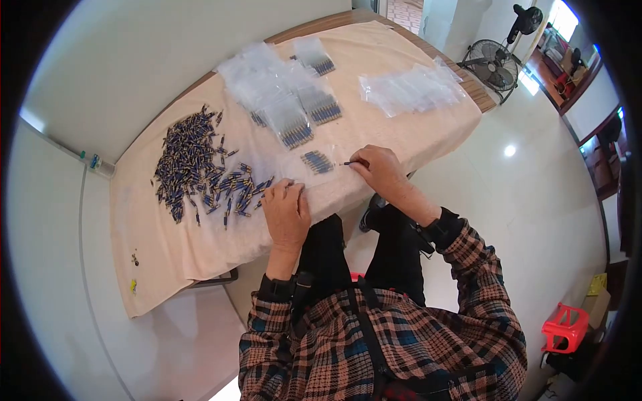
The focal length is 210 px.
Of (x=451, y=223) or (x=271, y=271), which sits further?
(x=271, y=271)

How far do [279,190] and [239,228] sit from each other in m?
0.13

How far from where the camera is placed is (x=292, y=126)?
429mm

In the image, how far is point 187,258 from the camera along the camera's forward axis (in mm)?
394

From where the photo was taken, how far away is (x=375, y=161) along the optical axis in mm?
325

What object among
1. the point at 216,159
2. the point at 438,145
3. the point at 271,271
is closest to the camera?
the point at 271,271

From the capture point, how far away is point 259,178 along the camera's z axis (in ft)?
1.39

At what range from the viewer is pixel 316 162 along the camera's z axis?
0.41 meters

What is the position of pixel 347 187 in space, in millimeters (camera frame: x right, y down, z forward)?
(51, -32, 394)

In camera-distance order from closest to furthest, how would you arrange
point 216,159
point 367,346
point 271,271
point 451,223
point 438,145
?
point 367,346
point 451,223
point 271,271
point 438,145
point 216,159

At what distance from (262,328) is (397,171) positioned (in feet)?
1.21

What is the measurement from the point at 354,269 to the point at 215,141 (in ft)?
2.97

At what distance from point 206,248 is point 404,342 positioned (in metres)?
0.42

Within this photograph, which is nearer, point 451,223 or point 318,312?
point 451,223

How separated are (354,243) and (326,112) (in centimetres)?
84.7

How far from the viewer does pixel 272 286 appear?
341 millimetres

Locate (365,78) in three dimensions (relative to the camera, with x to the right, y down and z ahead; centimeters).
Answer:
(10.9, -30.6, 42.6)

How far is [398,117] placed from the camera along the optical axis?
1.321 feet

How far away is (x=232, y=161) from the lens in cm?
44.4

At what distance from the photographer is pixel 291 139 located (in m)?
0.43

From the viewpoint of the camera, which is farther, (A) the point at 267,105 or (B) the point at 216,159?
(B) the point at 216,159

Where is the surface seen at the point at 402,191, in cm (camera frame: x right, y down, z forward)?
(13.2, -2.1, 31.7)

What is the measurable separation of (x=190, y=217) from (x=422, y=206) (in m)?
0.50
